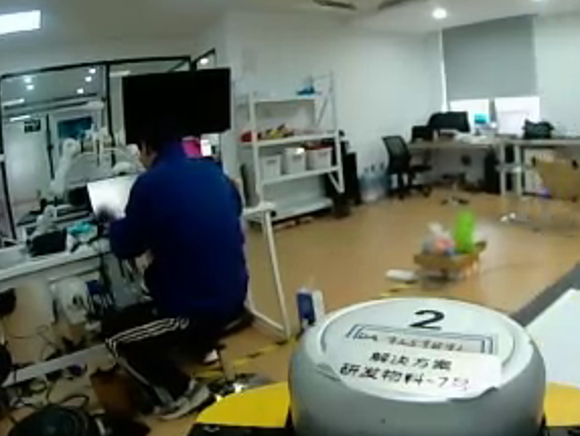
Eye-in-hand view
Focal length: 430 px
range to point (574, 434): 6 centimeters
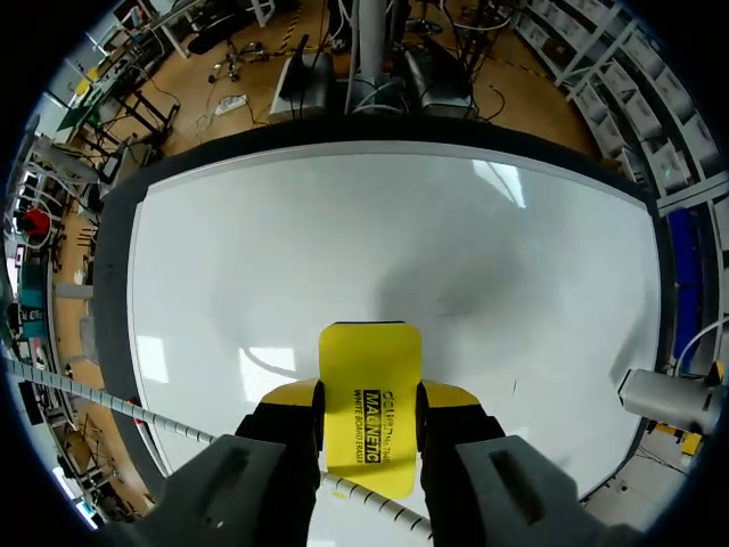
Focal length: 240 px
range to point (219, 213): 20 centimeters
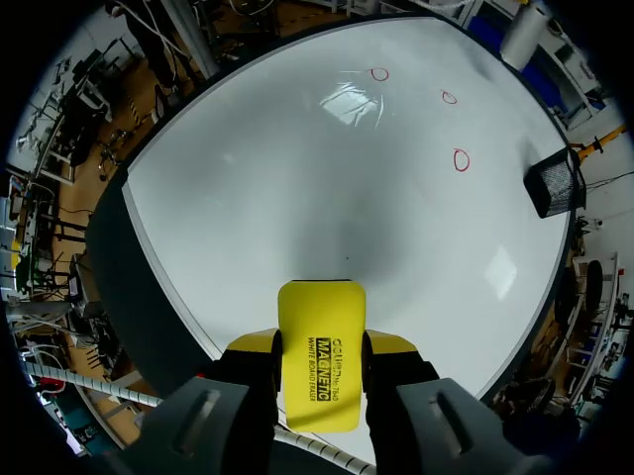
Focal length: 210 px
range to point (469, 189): 19 centimeters
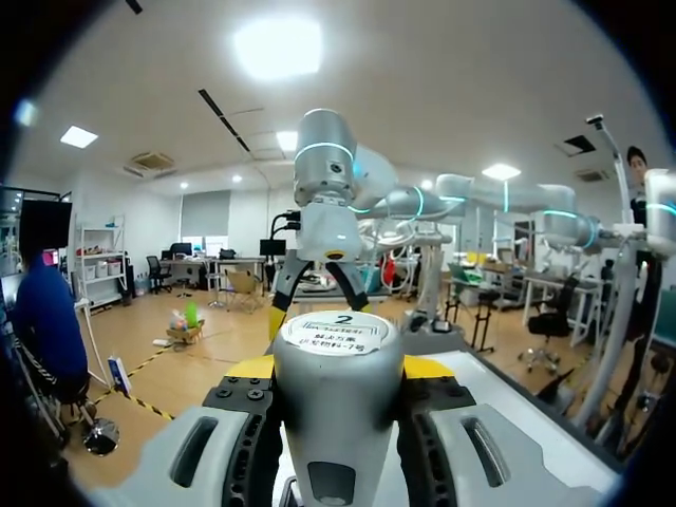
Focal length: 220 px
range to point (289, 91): 171 centimeters
